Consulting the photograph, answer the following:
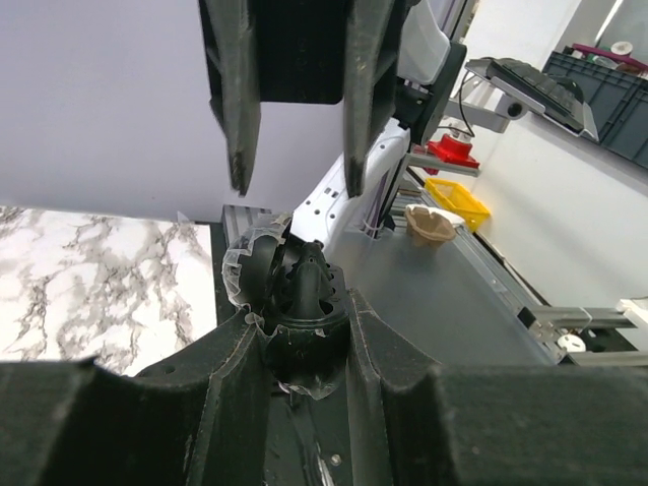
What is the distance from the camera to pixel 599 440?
0.097 ft

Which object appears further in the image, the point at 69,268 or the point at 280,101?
the point at 69,268

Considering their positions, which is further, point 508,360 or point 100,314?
point 508,360

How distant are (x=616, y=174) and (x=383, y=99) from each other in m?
2.394

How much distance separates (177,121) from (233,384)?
626mm

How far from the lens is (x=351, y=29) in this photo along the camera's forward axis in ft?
0.425

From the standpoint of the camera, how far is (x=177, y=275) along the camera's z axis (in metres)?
0.565

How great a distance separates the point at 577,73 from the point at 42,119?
271.6 centimetres

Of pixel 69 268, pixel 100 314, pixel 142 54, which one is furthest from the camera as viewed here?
pixel 142 54

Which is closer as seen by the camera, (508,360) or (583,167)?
(508,360)

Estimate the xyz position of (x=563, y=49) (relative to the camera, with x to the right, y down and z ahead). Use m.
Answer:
(1.497, -1.211, 2.466)

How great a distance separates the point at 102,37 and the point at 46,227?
276 millimetres

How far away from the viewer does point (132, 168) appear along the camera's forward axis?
648mm

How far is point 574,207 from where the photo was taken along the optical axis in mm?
2211

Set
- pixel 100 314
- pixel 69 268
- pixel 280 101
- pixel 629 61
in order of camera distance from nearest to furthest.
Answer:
pixel 280 101, pixel 100 314, pixel 69 268, pixel 629 61

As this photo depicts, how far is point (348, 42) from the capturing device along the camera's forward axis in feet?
0.425

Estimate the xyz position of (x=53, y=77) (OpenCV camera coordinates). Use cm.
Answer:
(-37.3, -22.7, 54.7)

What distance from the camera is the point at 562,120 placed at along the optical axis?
51.8 centimetres

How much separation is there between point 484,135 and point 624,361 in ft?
7.977

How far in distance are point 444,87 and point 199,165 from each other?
1.354 feet

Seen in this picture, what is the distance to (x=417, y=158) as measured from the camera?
4.182 ft

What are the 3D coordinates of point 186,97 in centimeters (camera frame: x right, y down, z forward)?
(-21.0, -22.3, 60.9)

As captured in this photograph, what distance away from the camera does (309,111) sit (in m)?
0.685
